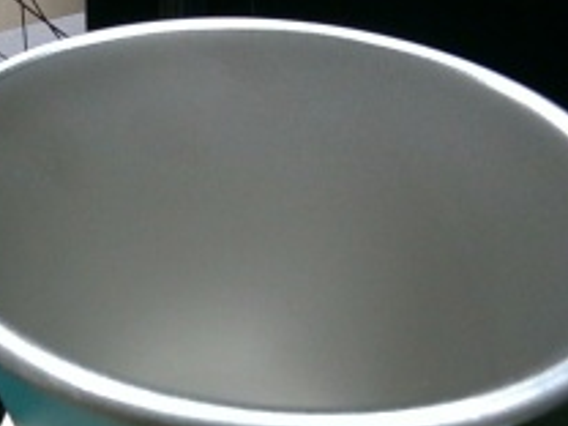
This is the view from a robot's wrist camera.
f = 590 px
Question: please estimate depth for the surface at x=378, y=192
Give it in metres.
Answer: 0.108

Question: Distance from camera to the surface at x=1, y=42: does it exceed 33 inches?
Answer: yes

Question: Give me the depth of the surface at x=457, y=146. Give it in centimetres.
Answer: 9.7

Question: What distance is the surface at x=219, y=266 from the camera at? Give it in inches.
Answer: 5.0

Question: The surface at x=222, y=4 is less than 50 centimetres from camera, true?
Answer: no

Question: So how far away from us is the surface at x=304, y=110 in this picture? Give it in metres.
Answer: 0.111

